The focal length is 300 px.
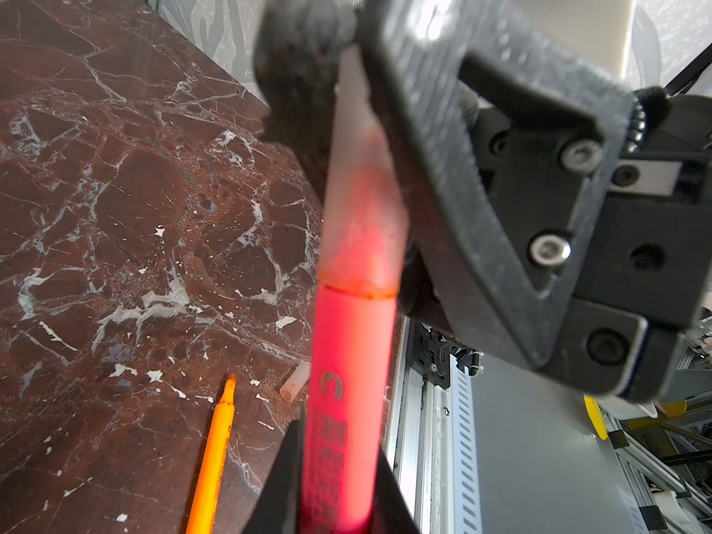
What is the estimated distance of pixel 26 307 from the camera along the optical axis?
197mm

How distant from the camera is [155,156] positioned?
0.349 m

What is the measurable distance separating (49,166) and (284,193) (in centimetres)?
27.1

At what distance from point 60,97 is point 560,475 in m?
0.799

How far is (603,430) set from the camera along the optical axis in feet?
1.994

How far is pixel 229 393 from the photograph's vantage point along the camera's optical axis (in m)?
0.242

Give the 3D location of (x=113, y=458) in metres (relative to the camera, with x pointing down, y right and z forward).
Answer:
(0.117, -0.159, 0.185)

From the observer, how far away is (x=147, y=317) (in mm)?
244

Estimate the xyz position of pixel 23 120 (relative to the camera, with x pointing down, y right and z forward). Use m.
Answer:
(-0.137, -0.333, 0.273)

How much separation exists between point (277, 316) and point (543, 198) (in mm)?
292

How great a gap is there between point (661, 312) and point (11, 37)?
593 millimetres

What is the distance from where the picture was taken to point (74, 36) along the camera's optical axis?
382mm

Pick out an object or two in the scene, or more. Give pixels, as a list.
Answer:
- red-pink pen (349, 393)
- translucent pen cap (360, 208)

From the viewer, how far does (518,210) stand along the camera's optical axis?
0.247ft

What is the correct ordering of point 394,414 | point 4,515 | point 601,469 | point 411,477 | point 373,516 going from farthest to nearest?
point 601,469 → point 394,414 → point 411,477 → point 4,515 → point 373,516

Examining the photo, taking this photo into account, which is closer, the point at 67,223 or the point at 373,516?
the point at 373,516

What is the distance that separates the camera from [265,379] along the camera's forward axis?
10.94 inches

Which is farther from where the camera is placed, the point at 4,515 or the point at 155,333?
the point at 155,333
